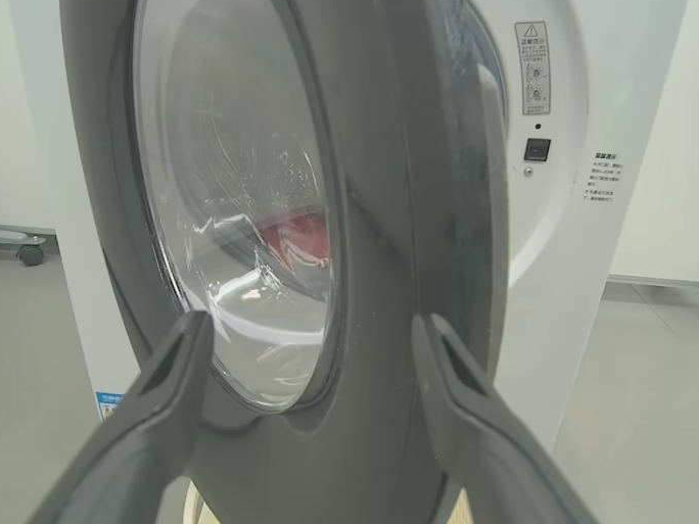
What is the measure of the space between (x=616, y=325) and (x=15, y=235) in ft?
4.847

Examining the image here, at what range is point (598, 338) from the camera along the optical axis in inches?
41.74

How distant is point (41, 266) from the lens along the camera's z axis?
1.197 meters

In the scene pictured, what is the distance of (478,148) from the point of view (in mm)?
110

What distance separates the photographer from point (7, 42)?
3.370 feet

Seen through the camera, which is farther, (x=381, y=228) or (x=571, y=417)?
(x=571, y=417)

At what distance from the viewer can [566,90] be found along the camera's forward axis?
0.449 m

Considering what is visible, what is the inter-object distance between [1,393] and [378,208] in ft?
2.941

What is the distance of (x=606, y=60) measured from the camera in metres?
0.425

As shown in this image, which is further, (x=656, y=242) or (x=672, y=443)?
(x=656, y=242)

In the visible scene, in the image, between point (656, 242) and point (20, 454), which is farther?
point (656, 242)

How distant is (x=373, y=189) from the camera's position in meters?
0.125

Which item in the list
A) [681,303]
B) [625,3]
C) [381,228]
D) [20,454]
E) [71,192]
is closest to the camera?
[381,228]

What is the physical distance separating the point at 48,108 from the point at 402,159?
46.7cm

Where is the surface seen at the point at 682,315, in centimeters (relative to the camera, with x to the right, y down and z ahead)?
(77.1, 12.4, 118.0)

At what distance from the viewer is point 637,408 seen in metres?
0.863

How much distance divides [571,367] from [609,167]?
0.221 m

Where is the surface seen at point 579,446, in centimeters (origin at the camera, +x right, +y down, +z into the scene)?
(35.1, 28.3, 76.4)

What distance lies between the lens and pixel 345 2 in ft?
0.380

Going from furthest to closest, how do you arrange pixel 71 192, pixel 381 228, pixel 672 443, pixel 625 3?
pixel 672 443
pixel 71 192
pixel 625 3
pixel 381 228

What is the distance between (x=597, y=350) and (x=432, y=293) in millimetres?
1028

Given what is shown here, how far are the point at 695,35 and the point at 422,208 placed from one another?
1.104m

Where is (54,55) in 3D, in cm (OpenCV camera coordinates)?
(-26.5, -18.6, 43.5)
